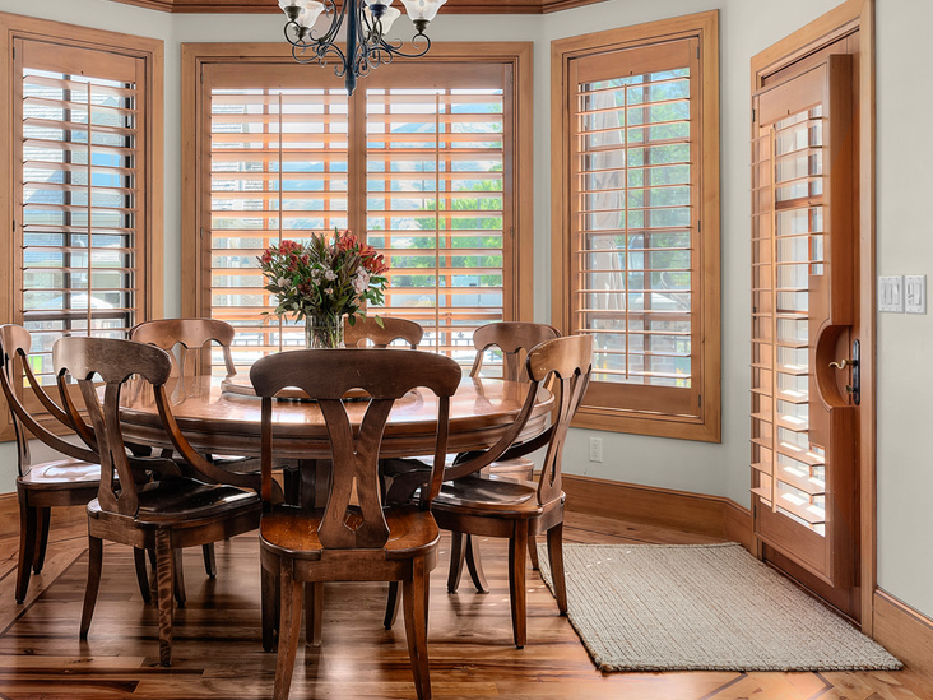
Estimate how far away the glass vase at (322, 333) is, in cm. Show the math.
Edge pixels: (305, 330), (343, 330)
True span: about 13.7 cm
Span in the image = 343 - 305 = 38 px
Focal length: about 870 px
Distance = focal length * true span / span in the image = 870 * 13.7 / 38 = 313.7 cm
